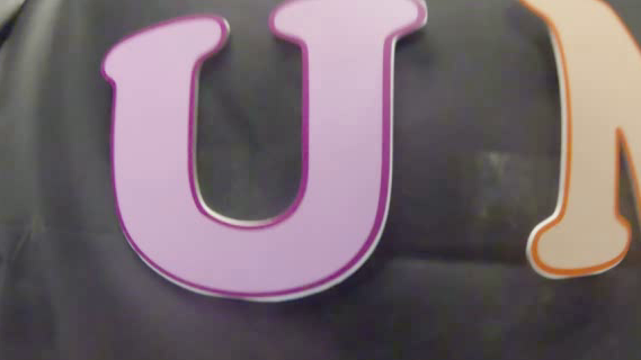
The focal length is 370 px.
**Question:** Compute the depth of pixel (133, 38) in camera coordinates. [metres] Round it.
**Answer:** 0.34 metres

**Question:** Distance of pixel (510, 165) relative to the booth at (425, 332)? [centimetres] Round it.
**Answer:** 18 centimetres

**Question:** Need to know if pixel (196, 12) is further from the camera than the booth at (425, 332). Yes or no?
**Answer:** yes

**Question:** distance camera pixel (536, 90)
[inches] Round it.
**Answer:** 10 inches

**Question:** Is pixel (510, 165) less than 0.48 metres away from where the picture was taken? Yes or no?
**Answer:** yes

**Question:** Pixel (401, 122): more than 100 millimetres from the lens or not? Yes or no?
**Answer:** yes

